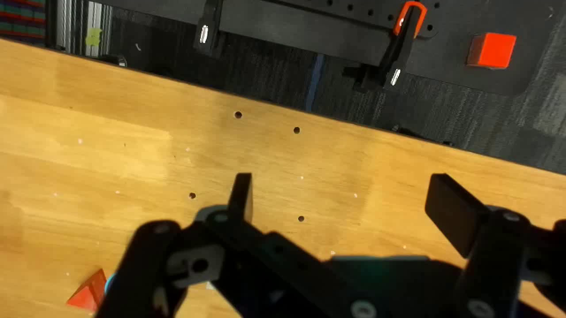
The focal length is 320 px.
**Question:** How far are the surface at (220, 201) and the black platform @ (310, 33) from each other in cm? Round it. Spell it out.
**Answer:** Twenty-six centimetres.

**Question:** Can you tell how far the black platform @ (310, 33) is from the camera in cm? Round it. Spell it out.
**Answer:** Forty-four centimetres.

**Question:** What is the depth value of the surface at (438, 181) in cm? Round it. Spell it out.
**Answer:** Fifteen centimetres.

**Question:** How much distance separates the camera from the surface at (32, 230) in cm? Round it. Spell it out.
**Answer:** Forty-six centimetres.

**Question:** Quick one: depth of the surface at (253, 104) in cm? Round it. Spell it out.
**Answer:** Forty-three centimetres.

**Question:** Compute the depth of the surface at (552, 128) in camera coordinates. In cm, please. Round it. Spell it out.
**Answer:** One hundred twenty-three centimetres.

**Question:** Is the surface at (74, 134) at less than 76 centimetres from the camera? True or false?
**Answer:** True.

